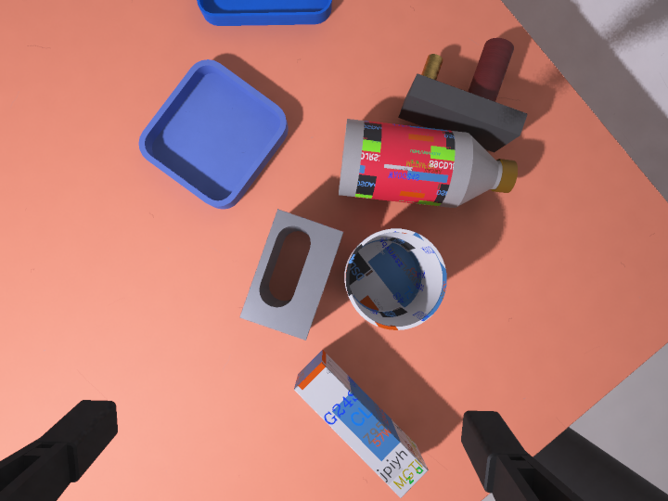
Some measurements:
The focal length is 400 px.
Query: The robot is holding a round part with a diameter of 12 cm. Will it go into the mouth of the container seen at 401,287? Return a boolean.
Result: False
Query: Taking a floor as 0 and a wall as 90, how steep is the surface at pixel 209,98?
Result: Roughly 0 degrees
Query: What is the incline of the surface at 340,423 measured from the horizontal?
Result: Roughly 0 degrees
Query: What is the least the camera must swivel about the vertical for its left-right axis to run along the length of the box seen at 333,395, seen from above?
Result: Roughly 45 degrees
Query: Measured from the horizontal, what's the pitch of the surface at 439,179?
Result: Roughly 30 degrees
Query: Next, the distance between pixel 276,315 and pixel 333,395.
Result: Roughly 8 cm
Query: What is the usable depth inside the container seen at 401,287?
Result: Roughly 8 cm
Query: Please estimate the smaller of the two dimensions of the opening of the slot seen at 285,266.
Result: Roughly 3 cm
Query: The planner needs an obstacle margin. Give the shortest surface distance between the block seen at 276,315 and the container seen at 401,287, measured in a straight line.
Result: Roughly 1 cm
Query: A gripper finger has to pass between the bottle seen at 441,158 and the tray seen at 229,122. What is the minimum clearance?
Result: Roughly 6 cm
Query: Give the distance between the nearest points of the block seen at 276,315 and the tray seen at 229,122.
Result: Roughly 5 cm
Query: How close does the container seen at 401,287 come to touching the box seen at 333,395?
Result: Roughly 5 cm
